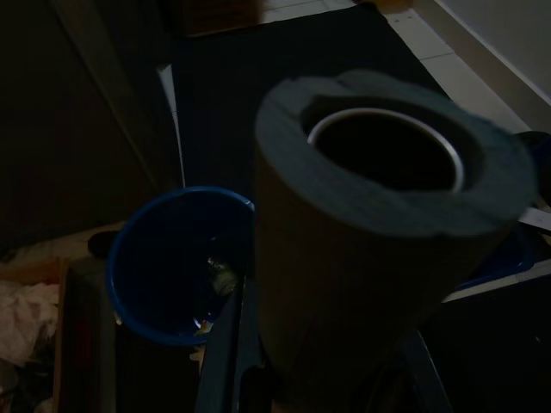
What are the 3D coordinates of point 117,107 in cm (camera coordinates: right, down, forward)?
(-30.4, -18.8, 66.7)

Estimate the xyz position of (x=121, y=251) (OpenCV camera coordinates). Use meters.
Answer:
(-0.273, 0.081, 0.617)

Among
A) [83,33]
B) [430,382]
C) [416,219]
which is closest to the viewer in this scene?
[416,219]

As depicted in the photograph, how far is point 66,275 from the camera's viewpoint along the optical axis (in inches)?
28.49

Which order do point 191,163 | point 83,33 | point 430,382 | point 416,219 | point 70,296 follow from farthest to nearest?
point 191,163
point 70,296
point 83,33
point 430,382
point 416,219

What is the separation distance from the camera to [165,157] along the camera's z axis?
2.718 feet

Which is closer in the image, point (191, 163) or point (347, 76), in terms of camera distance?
point (347, 76)

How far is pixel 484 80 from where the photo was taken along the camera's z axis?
115.8cm

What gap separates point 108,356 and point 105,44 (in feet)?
2.097

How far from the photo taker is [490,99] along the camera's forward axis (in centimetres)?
111.6

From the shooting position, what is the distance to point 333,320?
60mm

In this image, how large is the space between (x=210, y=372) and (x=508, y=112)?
1.290m

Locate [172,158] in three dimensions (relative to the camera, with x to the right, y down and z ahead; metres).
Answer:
(-0.273, -0.123, 0.919)

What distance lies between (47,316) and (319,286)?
2.923ft

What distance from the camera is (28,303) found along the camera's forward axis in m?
0.753

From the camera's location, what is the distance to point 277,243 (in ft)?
0.181

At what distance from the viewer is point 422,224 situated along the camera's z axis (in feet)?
0.140

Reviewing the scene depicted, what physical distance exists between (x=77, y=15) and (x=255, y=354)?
2.089 ft

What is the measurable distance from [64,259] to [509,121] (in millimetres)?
1256

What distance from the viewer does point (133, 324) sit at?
53.8 centimetres

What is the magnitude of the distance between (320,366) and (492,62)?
52.78 inches

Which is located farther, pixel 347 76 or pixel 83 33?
pixel 83 33
